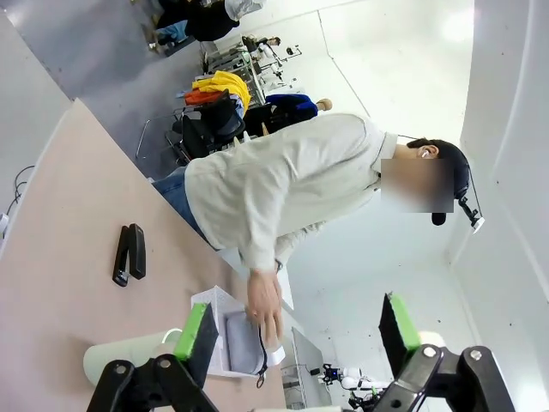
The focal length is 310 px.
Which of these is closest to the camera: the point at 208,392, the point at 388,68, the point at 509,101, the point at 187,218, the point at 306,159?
the point at 208,392

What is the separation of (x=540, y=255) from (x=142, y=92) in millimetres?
3285

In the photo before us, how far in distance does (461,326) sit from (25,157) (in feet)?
12.56

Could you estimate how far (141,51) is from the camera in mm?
2428

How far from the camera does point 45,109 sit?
125.0 cm

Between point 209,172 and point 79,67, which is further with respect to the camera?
point 79,67

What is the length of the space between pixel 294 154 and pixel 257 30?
344.7cm

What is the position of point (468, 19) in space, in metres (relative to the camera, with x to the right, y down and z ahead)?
(2.315, -2.279, 2.670)

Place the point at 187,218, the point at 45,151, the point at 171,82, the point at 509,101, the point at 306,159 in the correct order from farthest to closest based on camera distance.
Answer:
the point at 171,82
the point at 509,101
the point at 187,218
the point at 306,159
the point at 45,151

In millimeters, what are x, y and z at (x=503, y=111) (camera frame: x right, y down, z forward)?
(1540, -669, 1606)

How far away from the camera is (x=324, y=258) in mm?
3141

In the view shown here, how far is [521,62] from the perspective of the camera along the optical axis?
49.26 inches

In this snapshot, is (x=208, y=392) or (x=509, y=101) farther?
(x=509, y=101)

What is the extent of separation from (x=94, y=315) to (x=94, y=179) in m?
0.25

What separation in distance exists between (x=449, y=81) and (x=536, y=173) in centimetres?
211.7

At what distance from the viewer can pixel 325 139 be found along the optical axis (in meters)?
0.82

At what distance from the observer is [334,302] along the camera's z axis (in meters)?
3.46

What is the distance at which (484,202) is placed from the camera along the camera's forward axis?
7.098 ft

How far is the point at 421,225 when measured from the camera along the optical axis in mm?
2832

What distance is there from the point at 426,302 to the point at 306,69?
10.797 ft

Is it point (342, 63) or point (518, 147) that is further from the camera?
point (342, 63)

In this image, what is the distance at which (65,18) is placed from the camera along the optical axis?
142.1 cm

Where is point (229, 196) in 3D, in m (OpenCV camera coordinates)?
(-0.133, -0.044, 0.914)
